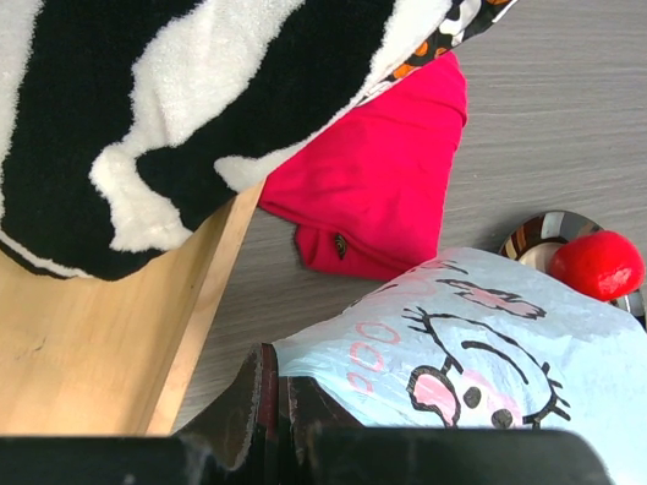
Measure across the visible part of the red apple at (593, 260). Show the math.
True span ~ 7.9 cm
Edge pixels: (563, 245), (641, 284)
Span in pixels = sqrt((641 - 563)**2 + (284 - 245)**2) = 87 px
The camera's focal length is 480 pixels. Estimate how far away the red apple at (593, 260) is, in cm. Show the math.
Distance from the camera = focal length * true span / span in pixels = 480 * 7.9 / 87 = 43.6 cm
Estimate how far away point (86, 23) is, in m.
0.138
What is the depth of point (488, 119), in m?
0.508
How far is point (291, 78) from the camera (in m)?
0.196
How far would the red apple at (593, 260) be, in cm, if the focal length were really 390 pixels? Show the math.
Distance from the camera = focal length * true span / span in pixels = 390 * 7.9 / 87 = 35.4 cm
